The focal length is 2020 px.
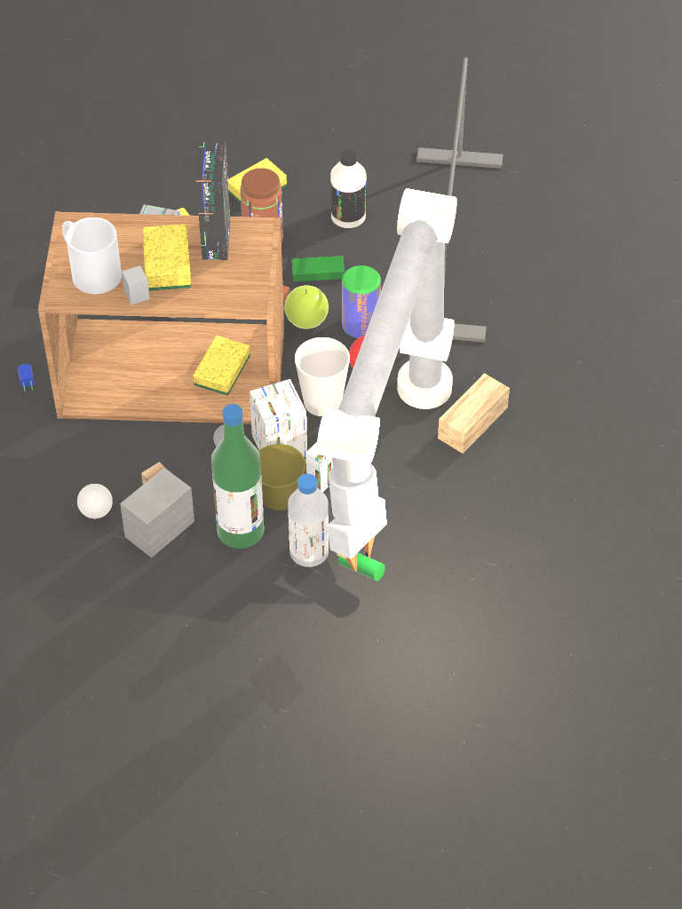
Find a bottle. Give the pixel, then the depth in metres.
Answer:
[348, 191], 3.617 metres

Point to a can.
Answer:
(359, 298)

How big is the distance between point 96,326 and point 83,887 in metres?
1.063

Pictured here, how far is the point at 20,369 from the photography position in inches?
135.83

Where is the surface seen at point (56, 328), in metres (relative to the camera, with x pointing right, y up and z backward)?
(-0.467, 0.208, -3.322)

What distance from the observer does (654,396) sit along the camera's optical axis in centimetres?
344.3

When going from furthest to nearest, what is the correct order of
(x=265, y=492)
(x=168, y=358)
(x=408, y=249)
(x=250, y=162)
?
(x=250, y=162) → (x=168, y=358) → (x=265, y=492) → (x=408, y=249)

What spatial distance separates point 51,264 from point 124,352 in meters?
0.282

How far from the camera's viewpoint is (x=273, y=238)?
10.812 ft

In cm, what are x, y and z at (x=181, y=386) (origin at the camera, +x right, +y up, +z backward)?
(-27.2, 11.6, -344.6)

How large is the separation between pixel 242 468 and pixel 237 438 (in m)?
0.057

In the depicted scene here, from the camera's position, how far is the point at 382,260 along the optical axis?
3640 mm

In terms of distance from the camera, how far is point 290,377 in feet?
11.384

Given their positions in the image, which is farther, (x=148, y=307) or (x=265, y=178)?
(x=265, y=178)

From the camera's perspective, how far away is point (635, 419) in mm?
3411

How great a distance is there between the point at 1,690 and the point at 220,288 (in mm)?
718

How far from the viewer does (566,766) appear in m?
3.002

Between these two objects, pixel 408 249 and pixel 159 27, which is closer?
pixel 408 249

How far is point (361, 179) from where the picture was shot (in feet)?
11.855
